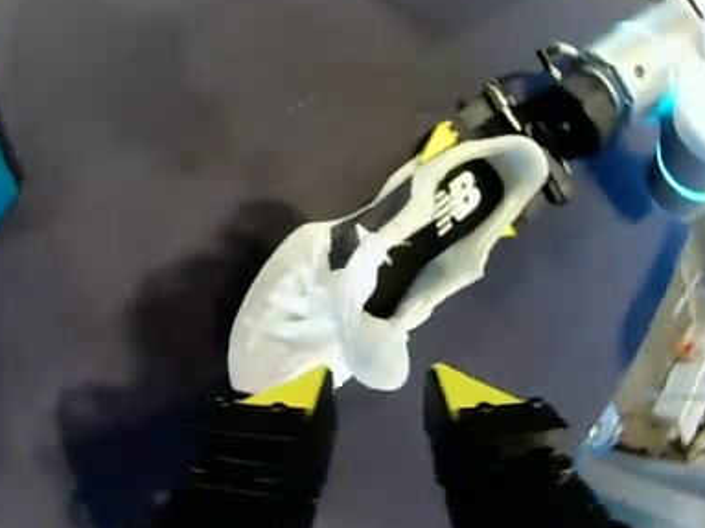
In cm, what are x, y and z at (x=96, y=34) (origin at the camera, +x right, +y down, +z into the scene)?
(-25.3, -20.8, 26.5)

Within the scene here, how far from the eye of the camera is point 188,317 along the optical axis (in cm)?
30.0

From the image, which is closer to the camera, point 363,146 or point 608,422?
point 363,146

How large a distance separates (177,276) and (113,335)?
8.0 centimetres

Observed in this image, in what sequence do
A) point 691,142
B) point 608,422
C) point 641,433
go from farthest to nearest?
point 641,433 → point 608,422 → point 691,142

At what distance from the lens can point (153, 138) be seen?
0.289 m

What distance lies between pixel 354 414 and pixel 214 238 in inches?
7.72

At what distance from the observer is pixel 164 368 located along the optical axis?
0.962ft

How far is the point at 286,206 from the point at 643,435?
2.282 m

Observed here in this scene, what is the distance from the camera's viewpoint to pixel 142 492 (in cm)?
28.1

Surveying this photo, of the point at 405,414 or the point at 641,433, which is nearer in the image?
the point at 405,414

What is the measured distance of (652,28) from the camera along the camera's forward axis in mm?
255

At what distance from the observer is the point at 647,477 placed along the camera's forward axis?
526 millimetres

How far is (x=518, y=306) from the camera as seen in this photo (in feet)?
1.268

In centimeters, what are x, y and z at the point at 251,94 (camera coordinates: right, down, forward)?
(-9.2, -14.6, 31.2)

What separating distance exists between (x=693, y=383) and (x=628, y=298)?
1796mm

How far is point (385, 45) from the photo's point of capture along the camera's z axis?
0.346m
